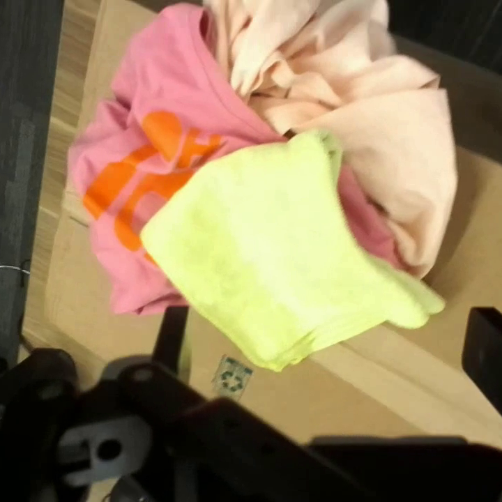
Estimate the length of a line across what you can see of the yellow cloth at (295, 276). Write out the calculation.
True size ≈ 15.4 cm
Endpoints: (218, 159), (338, 341)
Size in pixels = √((338 − 218)² + (341 − 159)²) = 218 px
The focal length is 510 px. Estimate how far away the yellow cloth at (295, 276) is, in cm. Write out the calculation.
Distance = focal length × true size / size in pixels = 510 × 15.4 / 218 = 36.0 cm
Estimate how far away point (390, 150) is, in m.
0.321
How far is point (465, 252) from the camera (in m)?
0.365
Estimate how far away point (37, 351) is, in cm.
101.9
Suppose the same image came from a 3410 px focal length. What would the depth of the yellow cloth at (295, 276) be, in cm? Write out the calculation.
Distance = focal length × true size / size in pixels = 3410 × 15.4 / 218 = 240.9 cm
